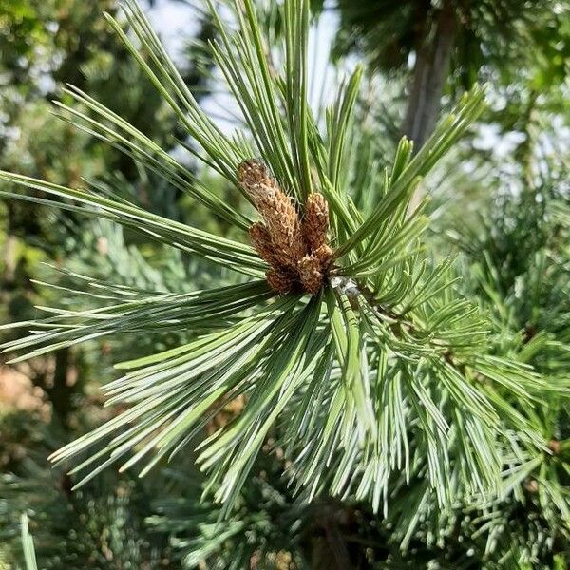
| the brown pollen cone seen at column 287, row 233 z distance from camera | 9.0 inches. |
| the spot at pixel column 104, row 322 observed depth | 9.2 inches. |
| depth at the spot at pixel column 304, row 228 | 9.2 inches. |
| the spot at pixel column 164, row 228 distance from the brown pollen cone seen at column 287, row 233 | 1.2 inches. |
| the spot at pixel column 304, row 228–the spot at pixel column 259, row 329 distance | 1.0 inches. |
| the spot at pixel column 164, row 228 z-depth | 9.3 inches. |
